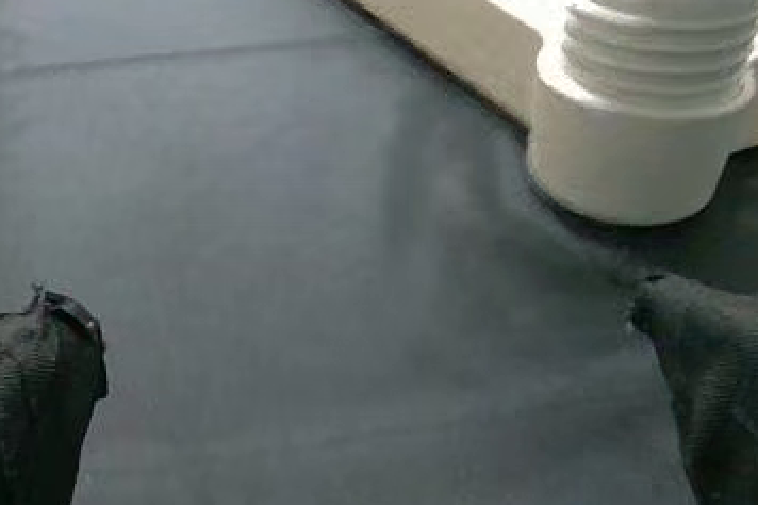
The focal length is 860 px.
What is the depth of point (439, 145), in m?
0.275
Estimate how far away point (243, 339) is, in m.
0.202
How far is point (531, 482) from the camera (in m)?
0.168
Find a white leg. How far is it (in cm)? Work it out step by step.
Pixel: (644, 90)
Opposite edges: (570, 14), (752, 36)
Size in the image = sqrt((752 - 570)^2 + (36 - 14)^2) = 183 px
True size: about 4.3 cm
Depth = focal length * true size / size in the image = 860 * 4.3 / 183 = 20.2 cm
